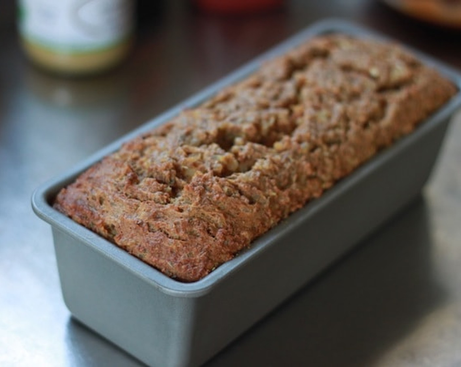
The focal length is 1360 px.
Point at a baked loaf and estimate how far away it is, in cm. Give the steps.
Location: (253, 153)
Edge pixels: (96, 231), (428, 67)
Span in the image = sqrt((428 - 96)^2 + (231 - 67)^2) = 370 px
Actual span: about 19.5 cm
Distance from the camera = focal length * actual span / span in the image = 1360 * 19.5 / 370 = 71.7 cm
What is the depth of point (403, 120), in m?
0.77
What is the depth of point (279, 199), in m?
0.69
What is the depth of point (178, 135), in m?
0.72
